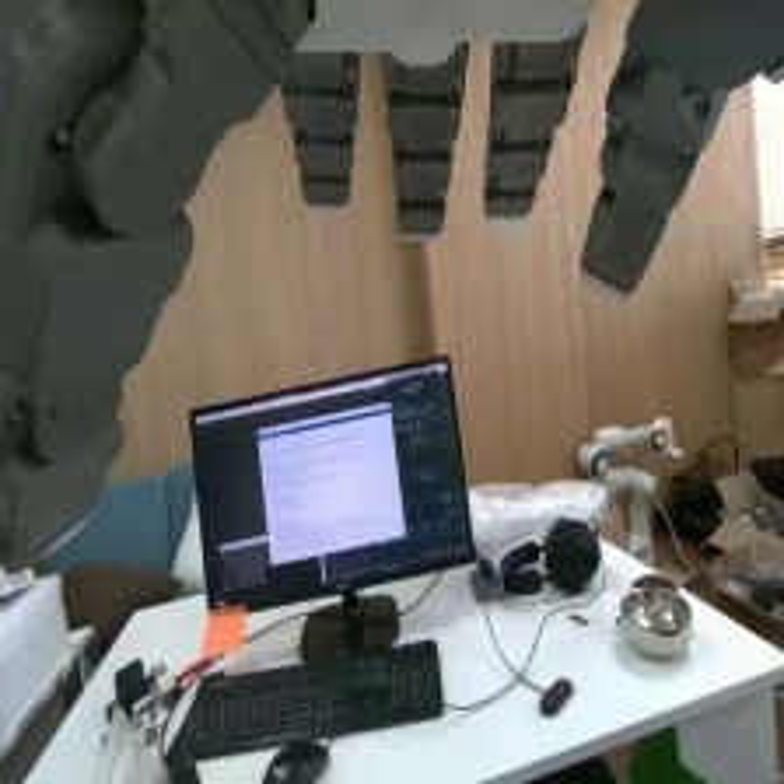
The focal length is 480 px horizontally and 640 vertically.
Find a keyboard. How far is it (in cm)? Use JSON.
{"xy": [358, 691], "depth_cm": 80.9}
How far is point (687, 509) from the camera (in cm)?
293.4
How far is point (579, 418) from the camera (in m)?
2.746
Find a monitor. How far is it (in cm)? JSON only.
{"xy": [348, 484], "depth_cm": 98.2}
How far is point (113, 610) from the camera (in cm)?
182.8
